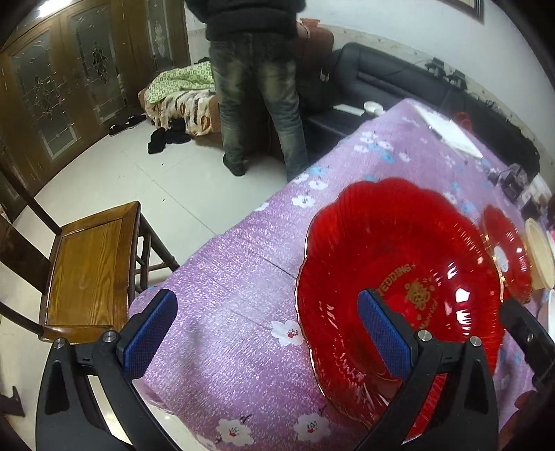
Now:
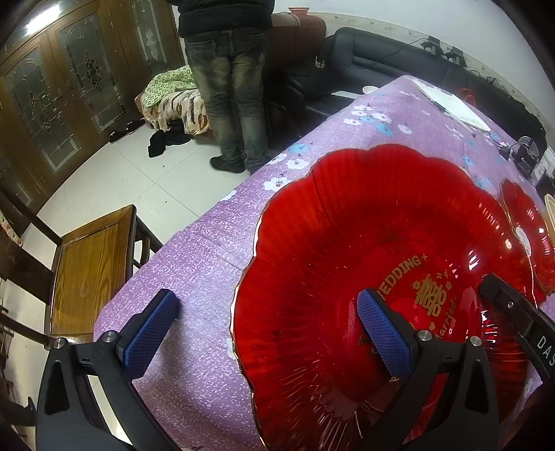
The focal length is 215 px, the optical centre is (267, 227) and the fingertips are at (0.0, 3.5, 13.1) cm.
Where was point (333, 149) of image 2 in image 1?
[349, 177]
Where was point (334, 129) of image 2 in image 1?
[346, 155]
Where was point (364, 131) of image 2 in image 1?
[371, 159]
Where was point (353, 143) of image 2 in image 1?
[362, 169]
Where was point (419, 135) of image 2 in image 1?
[416, 163]
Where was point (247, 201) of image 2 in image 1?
[279, 213]
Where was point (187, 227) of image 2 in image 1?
[228, 231]
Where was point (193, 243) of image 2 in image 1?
[237, 245]
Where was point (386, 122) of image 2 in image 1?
[389, 150]
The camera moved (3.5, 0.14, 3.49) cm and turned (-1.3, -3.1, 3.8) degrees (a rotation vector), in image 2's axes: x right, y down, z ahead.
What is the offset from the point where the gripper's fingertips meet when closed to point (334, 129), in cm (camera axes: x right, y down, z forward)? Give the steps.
Same point in image 1: (346, 155)
Lens distortion: large, but it has little effect on this depth
Without the rotation = (346, 155) rotated by (1.3, 3.1, -3.8) degrees = (355, 142)
Parallax in x = 355 - 334 = 21 px
Pixels from centre = 355 - 267 = 88 px
Depth = (focal length · move right - pixels from centre · move ahead) / parallax = (215 · 3.5 - 88 · 3.49) / 21 = (752.5 - 307.12) / 21 = 445.38 / 21 = 21.2 cm
Right of the camera ≈ 7.5 cm
Down from the camera ≈ -10.9 cm
Offset = (right, down, depth) - fingertips = (7.5, -10.9, 21.2) - (0.0, 3.5, 13.1) = (7.5, -14.4, 8.1) cm
Between the fingers? no
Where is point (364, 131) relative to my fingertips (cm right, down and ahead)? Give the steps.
Same point in image 1: (371, 159)
Lens distortion: large, but it has little effect on this depth
Without the rotation = (371, 159) rotated by (1.3, 3.1, -3.8) degrees = (382, 144)
Parallax in x = 382 - 364 = 18 px
Pixels from centre = 382 - 267 = 115 px
Depth = (focal length · move right - pixels from centre · move ahead) / parallax = (215 · 3.5 - 115 · 3.49) / 18 = (752.5 - 401.35) / 18 = 351.15 / 18 = 19.5 cm
Right of the camera ≈ 10.4 cm
Down from the camera ≈ -10.2 cm
Offset = (right, down, depth) - fingertips = (10.4, -10.2, 19.5) - (0.0, 3.5, 13.1) = (10.4, -13.7, 6.4) cm
Between the fingers? no
